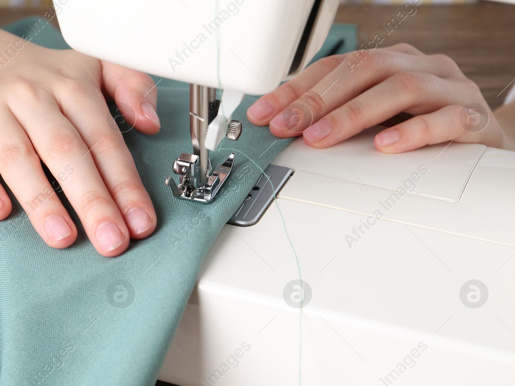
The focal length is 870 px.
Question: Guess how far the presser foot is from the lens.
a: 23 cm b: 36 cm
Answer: b

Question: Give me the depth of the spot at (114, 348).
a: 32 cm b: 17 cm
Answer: a

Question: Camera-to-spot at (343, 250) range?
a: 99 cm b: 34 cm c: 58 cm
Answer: b

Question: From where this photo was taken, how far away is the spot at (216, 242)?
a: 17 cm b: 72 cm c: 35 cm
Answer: c

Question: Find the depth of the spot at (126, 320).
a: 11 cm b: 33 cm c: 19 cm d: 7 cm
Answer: b

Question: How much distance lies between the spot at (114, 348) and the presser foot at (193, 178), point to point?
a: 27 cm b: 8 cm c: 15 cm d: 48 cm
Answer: b

